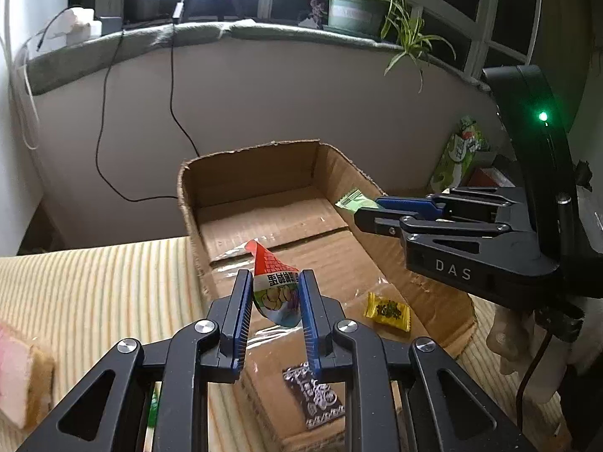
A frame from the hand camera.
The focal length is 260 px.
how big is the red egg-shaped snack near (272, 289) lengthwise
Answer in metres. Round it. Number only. 0.03
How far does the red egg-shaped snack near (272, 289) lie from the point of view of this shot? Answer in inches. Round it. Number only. 4
